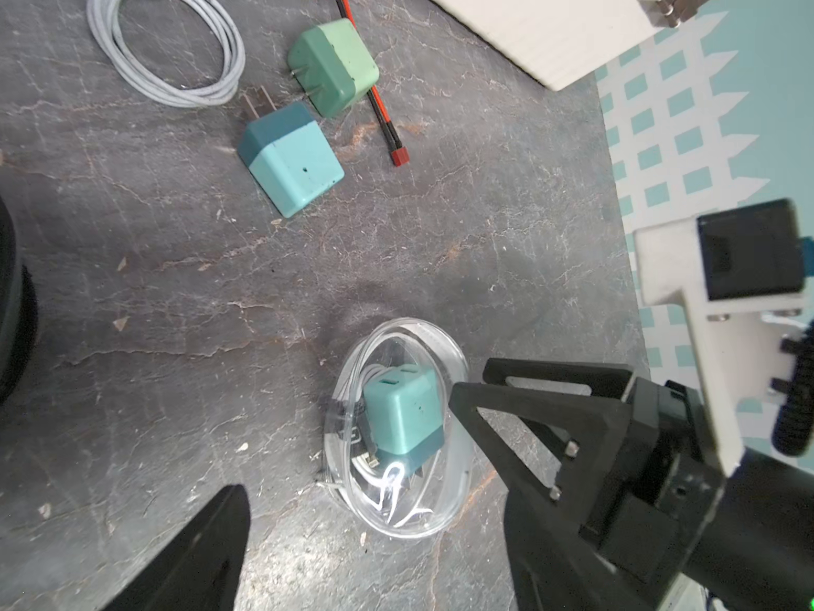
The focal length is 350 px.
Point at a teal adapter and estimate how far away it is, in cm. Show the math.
Pixel: (285, 151)
Endpoints: (256, 179), (321, 132)
Apparent span = sqrt((321 - 256)**2 + (179 - 132)**2) = 80 px
Actual span ~ 4.4 cm
Distance = focal length * actual span / apparent span = 350 * 4.4 / 80 = 19.3 cm
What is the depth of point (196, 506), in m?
0.158
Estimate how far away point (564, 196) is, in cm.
44.6
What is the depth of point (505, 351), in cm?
31.7
